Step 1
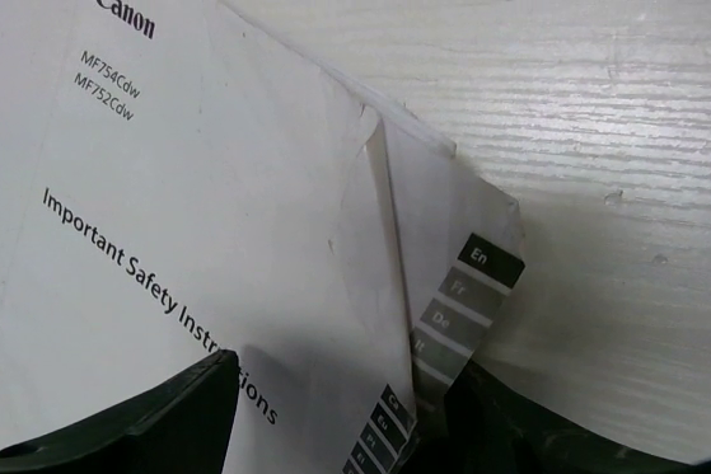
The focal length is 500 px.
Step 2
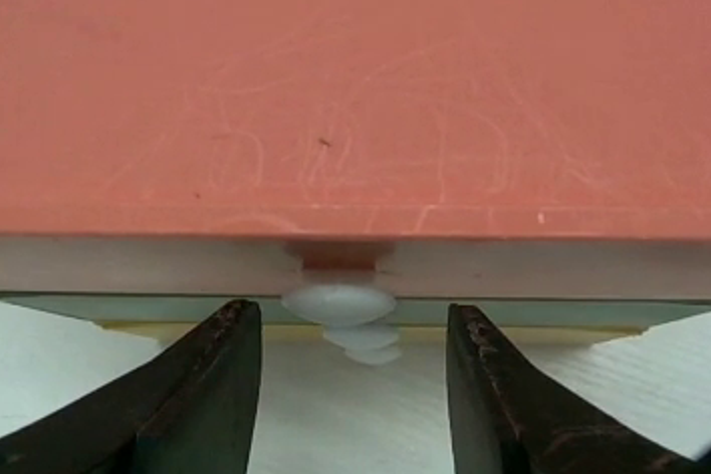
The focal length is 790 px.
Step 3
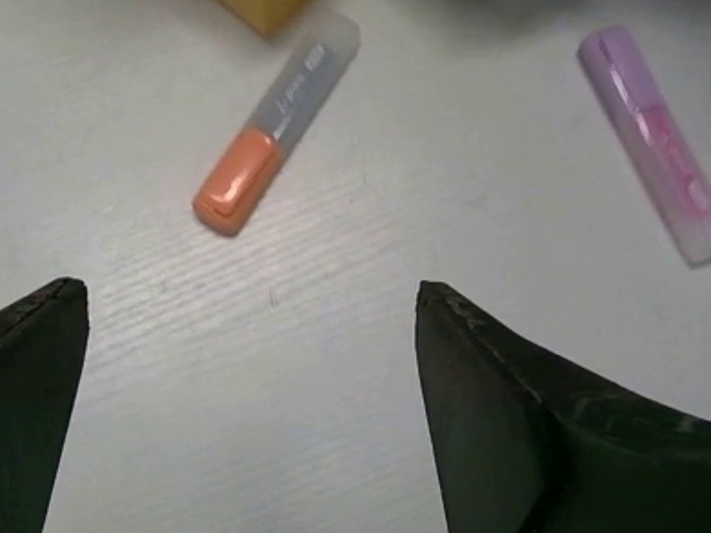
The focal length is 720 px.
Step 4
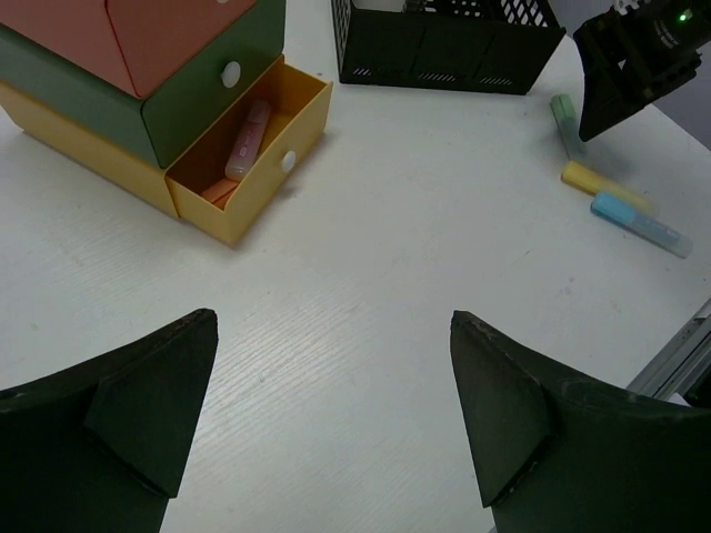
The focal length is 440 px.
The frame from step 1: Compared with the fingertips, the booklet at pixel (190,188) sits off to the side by 5.4 cm left.
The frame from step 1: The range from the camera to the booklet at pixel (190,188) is 17.6 cm.
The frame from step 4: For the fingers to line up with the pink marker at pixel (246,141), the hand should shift 9.6 cm left.
